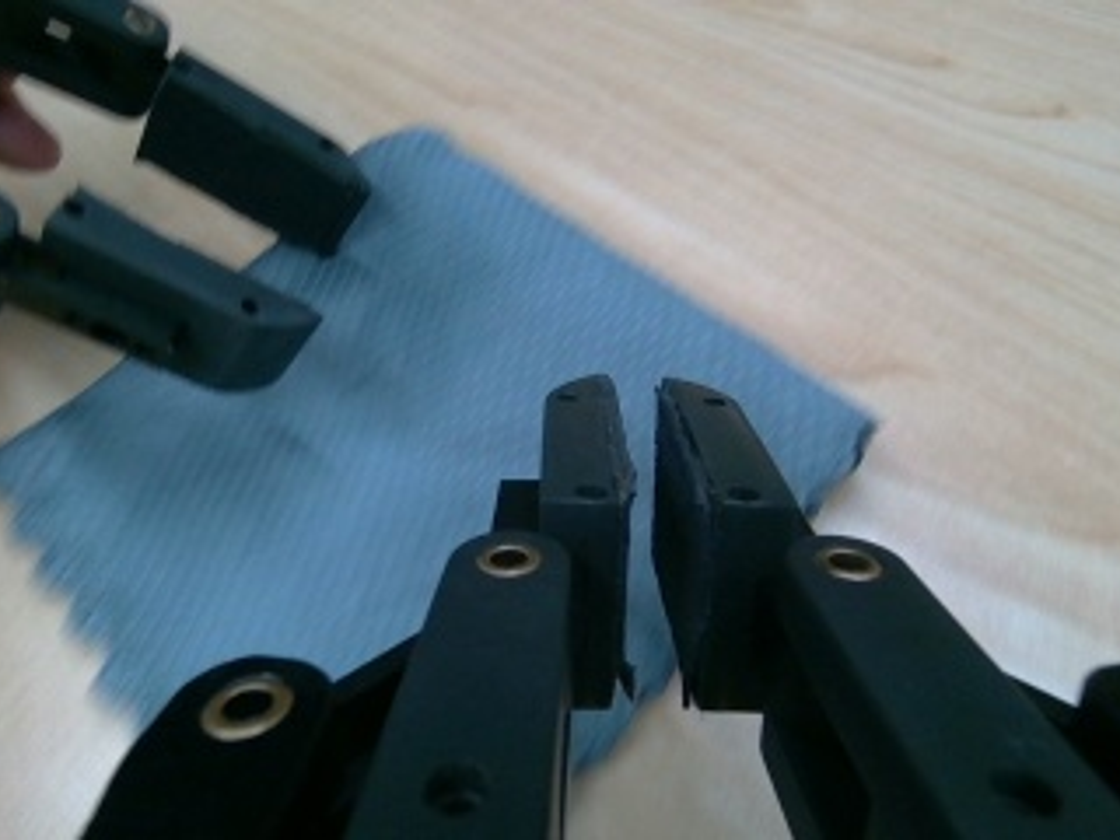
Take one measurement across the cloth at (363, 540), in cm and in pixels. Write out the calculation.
Actual span: about 12.3 cm
Edges: (143, 719), (670, 291)
Span in the image = sqrt((670 - 143)^2 + (719 - 291)^2) = 679 px
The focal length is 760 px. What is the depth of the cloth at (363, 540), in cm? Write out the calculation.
Distance = focal length * actual span / span in the image = 760 * 12.3 / 679 = 13.8 cm
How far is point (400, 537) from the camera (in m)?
0.127
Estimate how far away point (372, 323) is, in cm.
16.1
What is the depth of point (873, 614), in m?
0.062
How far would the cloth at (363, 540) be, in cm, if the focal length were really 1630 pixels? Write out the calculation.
Distance = focal length * actual span / span in the image = 1630 * 12.3 / 679 = 29.5 cm
